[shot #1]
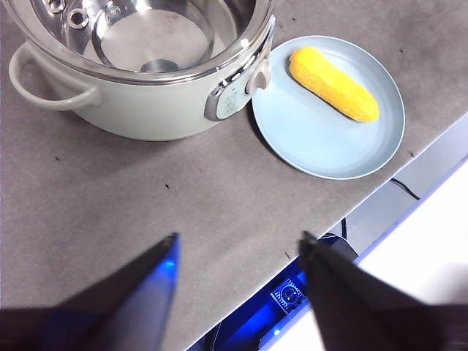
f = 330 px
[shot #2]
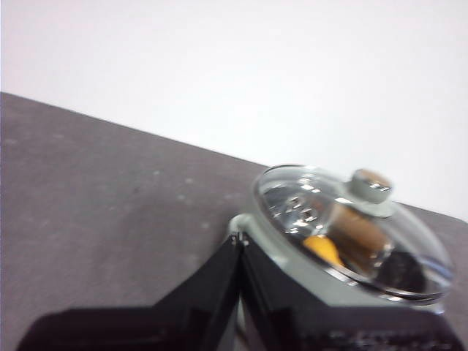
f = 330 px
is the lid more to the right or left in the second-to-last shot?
left
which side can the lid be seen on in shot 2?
right
